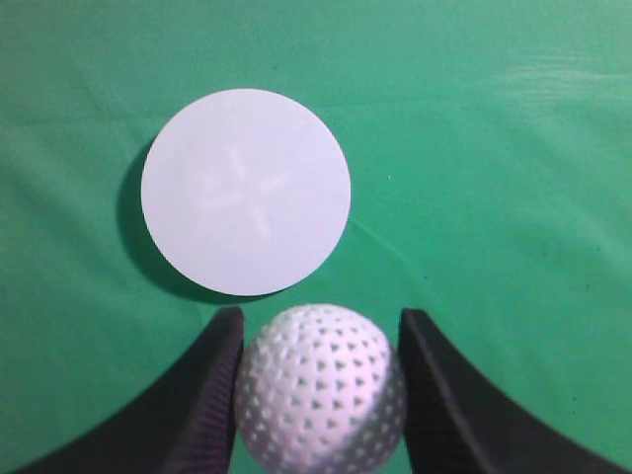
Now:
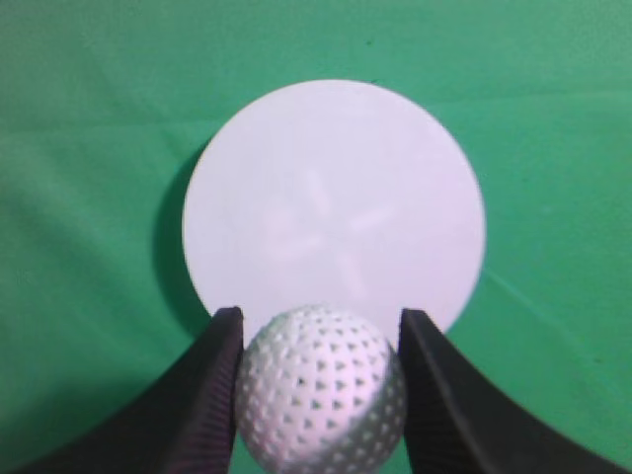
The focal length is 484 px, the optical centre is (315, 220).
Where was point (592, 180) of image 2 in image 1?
[418, 157]
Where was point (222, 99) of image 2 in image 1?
[172, 102]
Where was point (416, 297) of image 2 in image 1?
[305, 238]
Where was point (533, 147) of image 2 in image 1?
[381, 136]
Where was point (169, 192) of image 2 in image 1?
[131, 167]
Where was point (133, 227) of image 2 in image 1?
[103, 193]
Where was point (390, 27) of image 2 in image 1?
[288, 57]
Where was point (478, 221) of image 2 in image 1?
[346, 185]
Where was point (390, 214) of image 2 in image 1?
[287, 180]
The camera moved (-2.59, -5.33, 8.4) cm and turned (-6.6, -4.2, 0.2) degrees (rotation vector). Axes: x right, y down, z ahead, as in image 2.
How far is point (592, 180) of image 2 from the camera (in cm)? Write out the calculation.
Match in image 1: (418, 157)
Lens distortion: small
With the camera's turn undone = (418, 157) rotated by (6.6, 4.2, -0.2) degrees = (458, 97)
Disparity in x = 458 - 592 = -134 px
Pixels from centre = 458 - 315 = 143 px
Depth = (focal length * move right - pixels from centre * move ahead) / disparity = (484 * (-2.59) - 143 * 8.4) / (-134) = (-1253.56 - 1201.2) / (-134) = -2454.76 / (-134) = 18.3 cm
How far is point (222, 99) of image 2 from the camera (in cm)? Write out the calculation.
Match in image 1: (172, 102)
Lens distortion: small
With the camera's turn undone = (172, 102) rotated by (6.6, 4.2, -0.2) degrees = (205, 44)
Disparity in y = 44 - 99 = -55 px
Pixels from centre = 44 - 220 = -176 px
Depth = (focal length * move down - pixels from centre * move ahead) / disparity = (484 * (-5.33) - (-176) * 8.4) / (-55) = (-2579.72 - (-1478.4)) / (-55) = -1101.32 / (-55) = 20.0 cm
